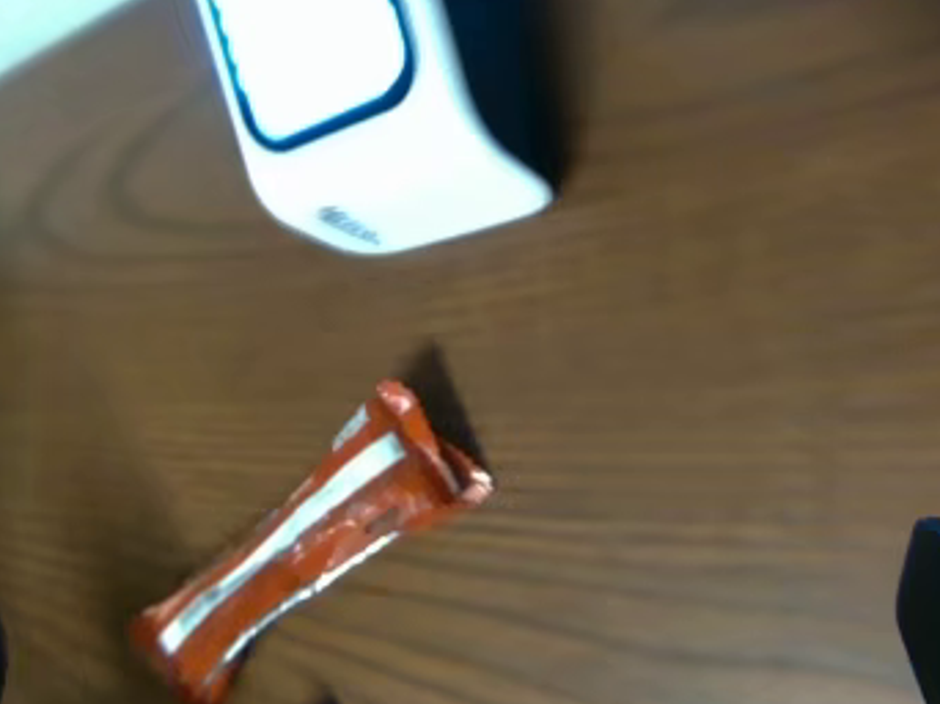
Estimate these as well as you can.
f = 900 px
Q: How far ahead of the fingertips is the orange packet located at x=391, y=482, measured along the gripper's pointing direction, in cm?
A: 16.9
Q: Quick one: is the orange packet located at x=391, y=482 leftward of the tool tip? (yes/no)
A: Yes
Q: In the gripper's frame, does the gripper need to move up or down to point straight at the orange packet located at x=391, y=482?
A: down
